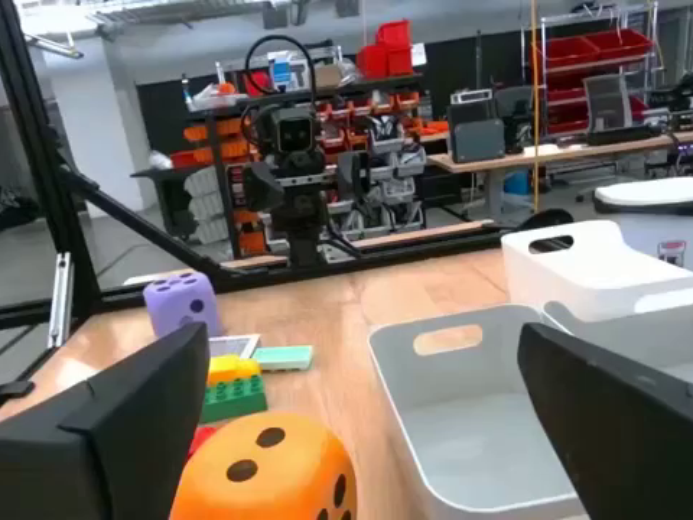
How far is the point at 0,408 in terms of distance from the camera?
480 mm

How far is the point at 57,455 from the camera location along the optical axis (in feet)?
0.173

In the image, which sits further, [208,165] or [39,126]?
[208,165]

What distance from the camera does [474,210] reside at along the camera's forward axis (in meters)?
3.717

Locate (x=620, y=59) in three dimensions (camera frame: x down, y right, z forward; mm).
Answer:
(-1998, 2723, 4770)

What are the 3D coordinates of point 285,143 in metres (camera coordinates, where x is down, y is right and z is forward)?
(-0.148, -0.079, 0.589)

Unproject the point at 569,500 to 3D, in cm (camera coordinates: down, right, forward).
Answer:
(10.2, 9.4, 20.0)

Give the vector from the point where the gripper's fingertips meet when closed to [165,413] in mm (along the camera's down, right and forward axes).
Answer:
(8, -37, -29)

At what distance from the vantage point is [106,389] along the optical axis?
2.73 inches

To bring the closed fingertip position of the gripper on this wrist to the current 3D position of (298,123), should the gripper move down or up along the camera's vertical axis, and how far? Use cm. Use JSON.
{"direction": "up", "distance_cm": 19.0}

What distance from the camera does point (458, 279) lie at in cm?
66.6

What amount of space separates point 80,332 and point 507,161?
7.003 ft

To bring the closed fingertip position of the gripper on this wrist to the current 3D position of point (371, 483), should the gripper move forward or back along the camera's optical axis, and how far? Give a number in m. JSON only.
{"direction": "forward", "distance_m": 0.216}

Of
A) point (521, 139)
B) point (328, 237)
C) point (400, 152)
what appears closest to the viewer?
point (328, 237)

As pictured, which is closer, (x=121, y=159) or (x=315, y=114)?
(x=315, y=114)

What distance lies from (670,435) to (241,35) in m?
5.106

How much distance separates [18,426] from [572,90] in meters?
5.519

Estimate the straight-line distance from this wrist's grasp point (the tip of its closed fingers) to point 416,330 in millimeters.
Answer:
274

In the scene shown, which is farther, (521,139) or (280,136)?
(521,139)

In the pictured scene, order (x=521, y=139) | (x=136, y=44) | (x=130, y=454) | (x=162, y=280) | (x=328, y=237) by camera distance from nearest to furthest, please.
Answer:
(x=130, y=454) → (x=162, y=280) → (x=328, y=237) → (x=521, y=139) → (x=136, y=44)

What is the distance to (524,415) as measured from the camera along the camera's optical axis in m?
0.370

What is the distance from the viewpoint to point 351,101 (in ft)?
7.509

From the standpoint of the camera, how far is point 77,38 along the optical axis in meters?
4.396

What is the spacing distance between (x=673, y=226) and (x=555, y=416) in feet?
7.399

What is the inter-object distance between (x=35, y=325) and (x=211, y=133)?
81.17 inches

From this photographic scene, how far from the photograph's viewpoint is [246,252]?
9.525ft

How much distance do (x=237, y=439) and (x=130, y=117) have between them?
5107 millimetres
